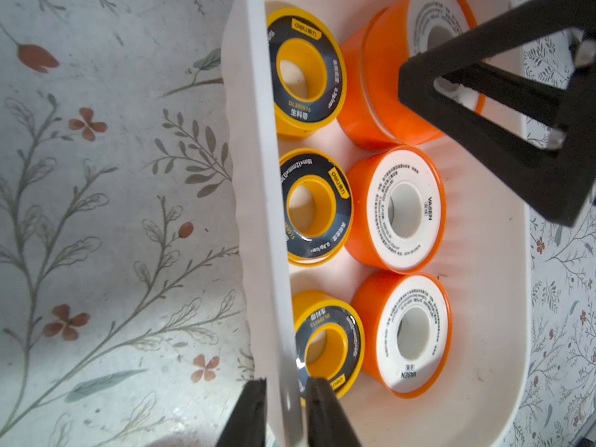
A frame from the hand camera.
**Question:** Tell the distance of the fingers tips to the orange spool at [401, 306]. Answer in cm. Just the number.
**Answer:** 8.9

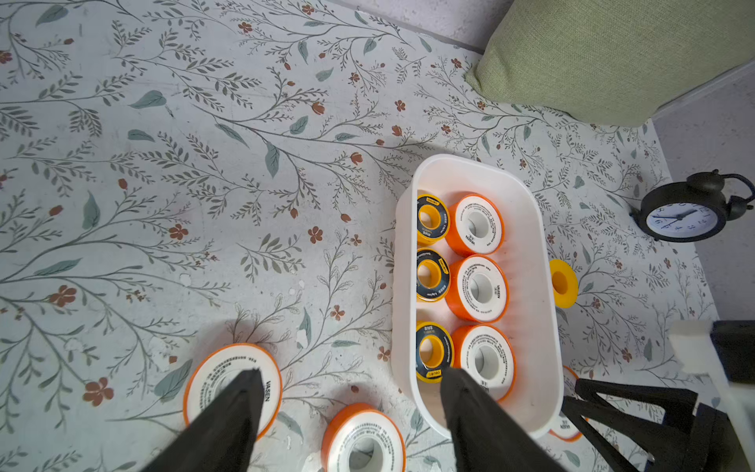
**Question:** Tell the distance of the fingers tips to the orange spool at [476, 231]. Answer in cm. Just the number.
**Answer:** 29.0

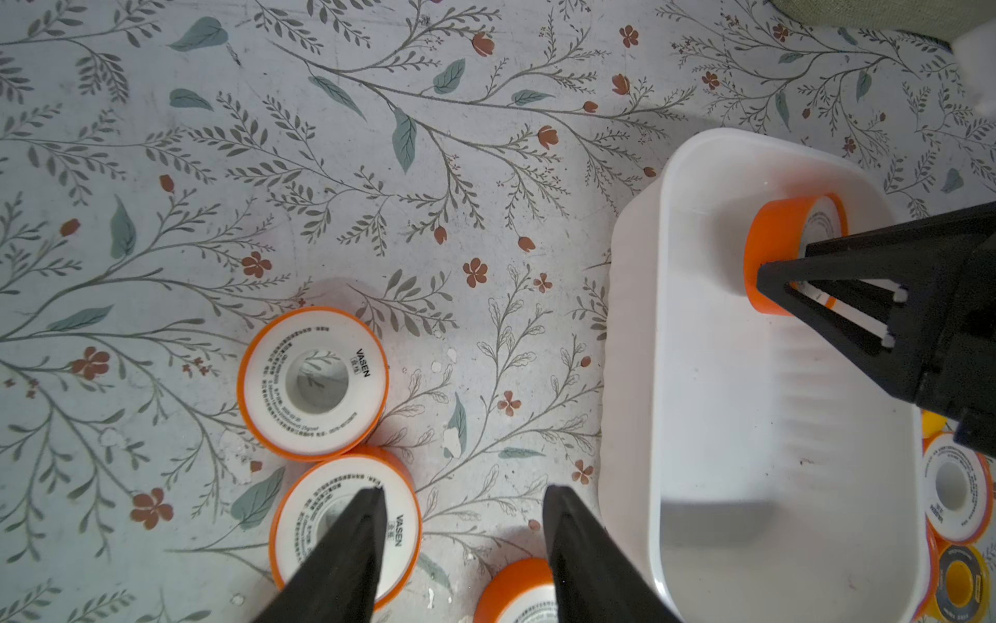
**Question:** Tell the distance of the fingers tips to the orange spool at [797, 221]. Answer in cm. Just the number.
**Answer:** 23.2

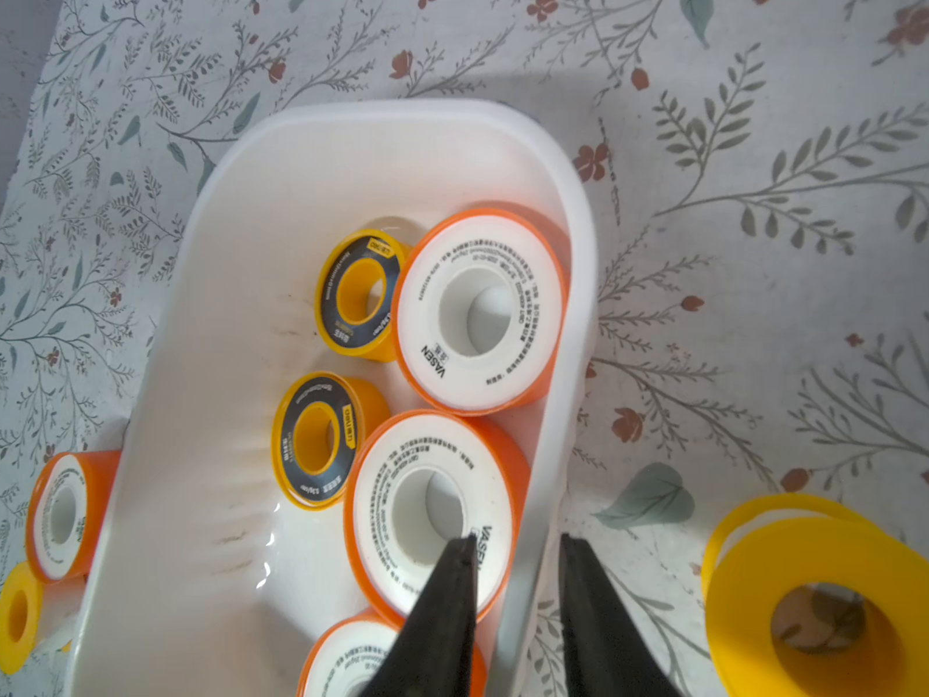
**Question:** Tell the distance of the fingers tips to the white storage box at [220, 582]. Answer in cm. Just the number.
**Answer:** 17.1

